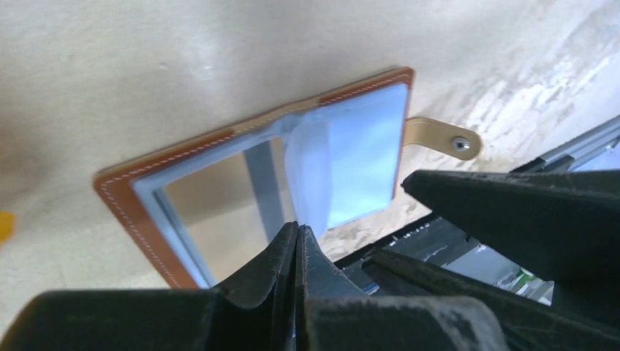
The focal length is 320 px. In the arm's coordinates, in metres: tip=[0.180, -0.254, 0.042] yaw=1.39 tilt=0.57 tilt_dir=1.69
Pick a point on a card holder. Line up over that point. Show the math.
Card holder: at (300, 164)
Spot straight below the gripper: (270, 193)
Offset right in the picture ≈ 0.018 m
Offset up in the picture ≈ 0.013 m
Picture right, in the arm's axes = (cos(yaw), sin(yaw)) = (cos(1.39), sin(1.39)) = (0.180, 0.984)
Picture up, in the arm's axes = (-sin(yaw), cos(yaw)) = (-0.984, 0.180)
Move = offset right * picture right + offset up * picture up = 0.018 * (0.180, 0.984) + 0.013 * (-0.984, 0.180) = (-0.010, 0.020) m
Goal = tip + move = (0.180, -0.254) + (-0.010, 0.020) = (0.170, -0.234) m
Distance to move = sqrt((-0.010)^2 + 0.020^2) = 0.022 m
Lined up to begin with (within 0.02 m)? 0.022 >= 0.02, so no
